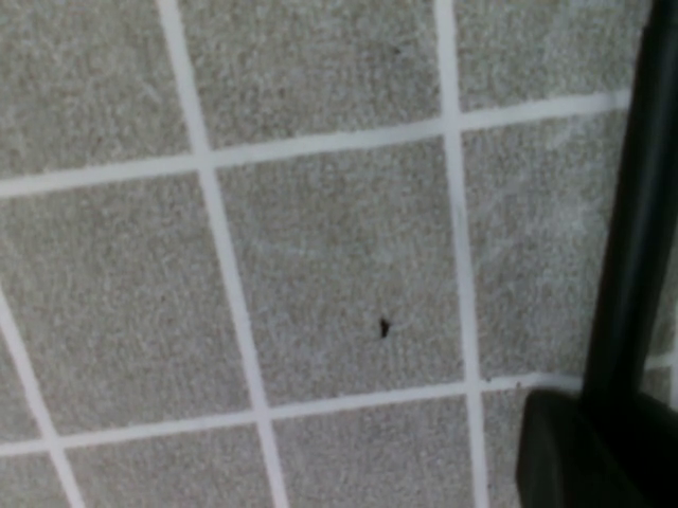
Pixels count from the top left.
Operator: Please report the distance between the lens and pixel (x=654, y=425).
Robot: Roughly 99 mm
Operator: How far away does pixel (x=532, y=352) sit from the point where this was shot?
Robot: Roughly 124 mm
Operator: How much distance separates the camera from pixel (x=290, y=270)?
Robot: Roughly 116 mm
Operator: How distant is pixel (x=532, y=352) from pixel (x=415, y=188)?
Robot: Roughly 40 mm
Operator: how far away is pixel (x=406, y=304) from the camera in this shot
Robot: Roughly 120 mm
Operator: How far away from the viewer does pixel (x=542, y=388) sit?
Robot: Roughly 127 mm
